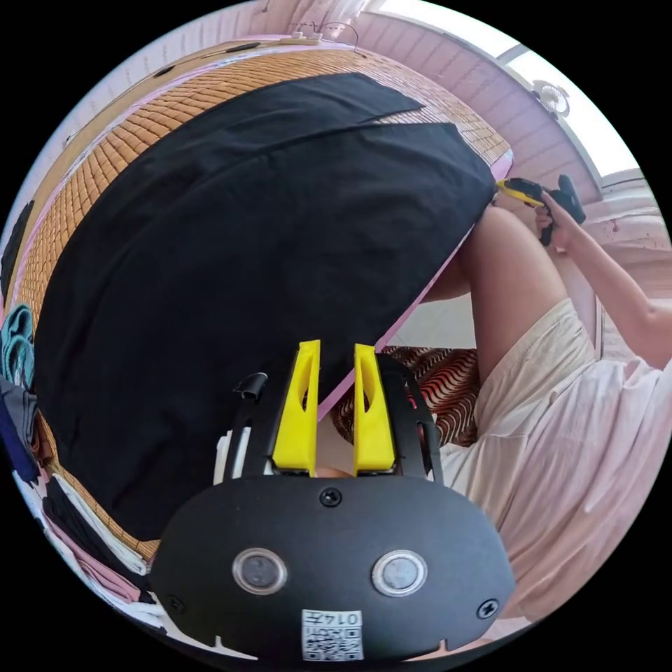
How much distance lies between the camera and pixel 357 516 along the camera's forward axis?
0.041 meters

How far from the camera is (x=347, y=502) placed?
4.4cm

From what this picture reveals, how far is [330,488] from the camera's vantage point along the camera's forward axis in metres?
0.048

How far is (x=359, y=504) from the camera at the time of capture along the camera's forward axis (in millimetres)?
44

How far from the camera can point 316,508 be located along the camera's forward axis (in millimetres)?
43
